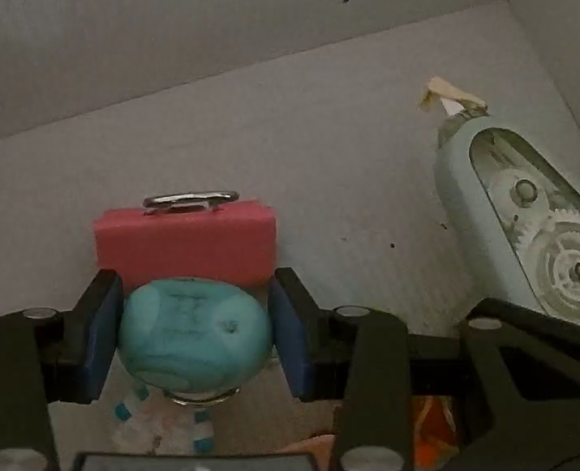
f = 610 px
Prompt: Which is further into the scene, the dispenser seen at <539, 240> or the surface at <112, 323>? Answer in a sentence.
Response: Ranking the dispenser seen at <539, 240> and the surface at <112, 323> by depth, the farther comes out as the dispenser seen at <539, 240>.

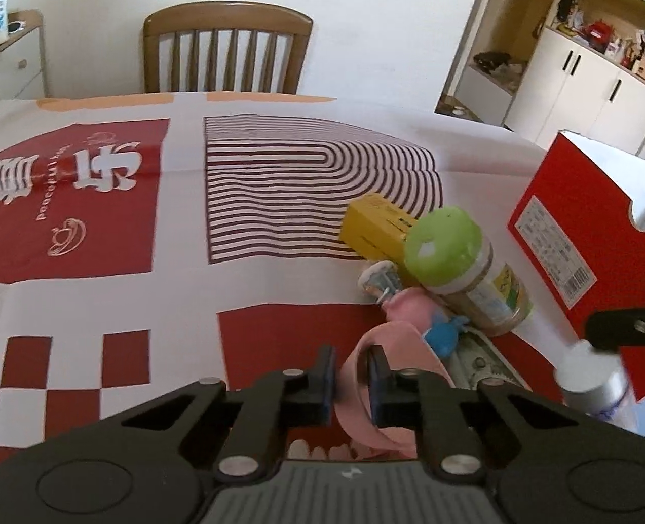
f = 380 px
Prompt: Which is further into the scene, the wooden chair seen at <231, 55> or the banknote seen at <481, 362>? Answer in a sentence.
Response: Ranking the wooden chair seen at <231, 55> and the banknote seen at <481, 362> by depth, the farther comes out as the wooden chair.

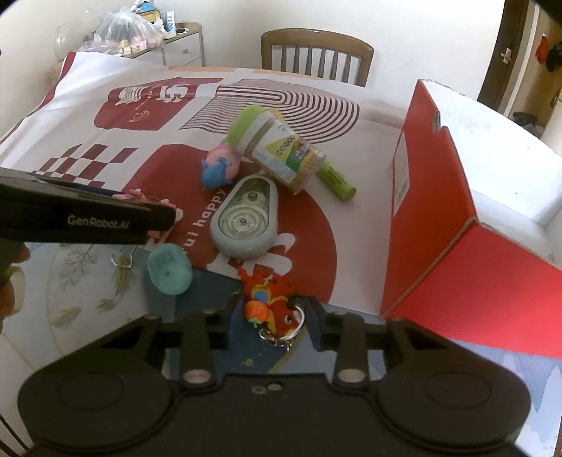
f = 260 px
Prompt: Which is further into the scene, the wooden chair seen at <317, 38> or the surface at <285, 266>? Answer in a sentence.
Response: Ranking the wooden chair seen at <317, 38> and the surface at <285, 266> by depth, the farther comes out as the wooden chair seen at <317, 38>.

